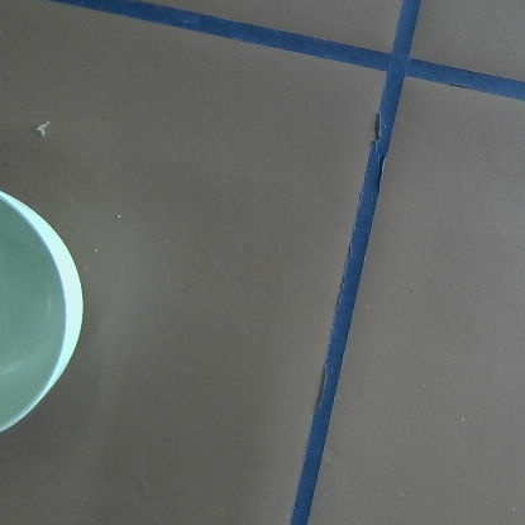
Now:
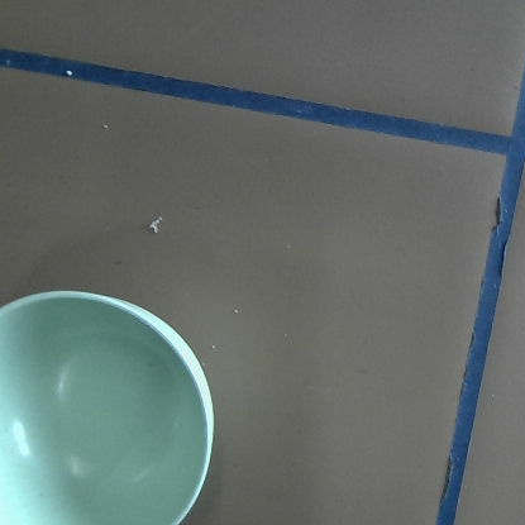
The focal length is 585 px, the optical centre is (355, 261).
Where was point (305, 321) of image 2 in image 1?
[186, 228]
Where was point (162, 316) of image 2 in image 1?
[45, 218]
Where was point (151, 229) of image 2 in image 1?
[38, 132]
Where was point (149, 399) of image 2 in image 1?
[27, 296]
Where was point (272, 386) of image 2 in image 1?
[153, 292]
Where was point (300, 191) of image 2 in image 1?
[185, 100]
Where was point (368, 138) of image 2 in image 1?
[253, 50]
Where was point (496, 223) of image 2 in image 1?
[375, 137]
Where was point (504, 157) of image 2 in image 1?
[383, 73]
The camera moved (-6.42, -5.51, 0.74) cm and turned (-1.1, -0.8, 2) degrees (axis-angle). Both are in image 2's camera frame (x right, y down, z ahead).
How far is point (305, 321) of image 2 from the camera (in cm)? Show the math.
Match in image 1: (186, 228)
Lens distortion: small
With the camera's turn undone = (186, 228) rotated by (1.1, 0.8, -2) degrees = (193, 223)
Parallax in x = 193 − 305 = -112 px
Pixels from centre = 193 − 355 = -162 px
Depth = (focal length × move right − pixels from centre × move ahead) / parallax = (585 × (-6.42) − (-162) × 0.74) / (-112) = (-3755.7 − (-119.88)) / (-112) = -3635.82 / (-112) = 32.5 cm
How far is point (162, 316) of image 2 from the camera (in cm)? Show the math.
Match in image 1: (45, 218)
Lens distortion: small
With the camera's turn undone = (45, 218) rotated by (1.1, 0.8, -2) degrees = (53, 218)
Parallax in x = 53 − 162 = -109 px
Pixels from centre = 53 − 355 = -302 px
Depth = (focal length × move right − pixels from centre × move ahead) / parallax = (585 × (-6.42) − (-302) × 0.74) / (-109) = (-3755.7 − (-223.48)) / (-109) = -3532.22 / (-109) = 32.4 cm
